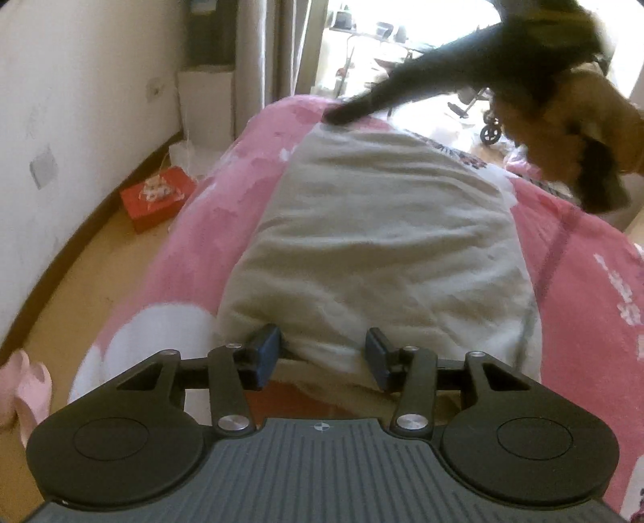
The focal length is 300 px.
Estimate the distance from the camera to the spot at (163,396).
Looks like 2.6 inches.
Could you estimate how far the spot at (316,259) is from the camera?
6.5 inches or so.
Between the spot at (75,229) and the spot at (519,305), what's closest to the camera?
That's the spot at (519,305).
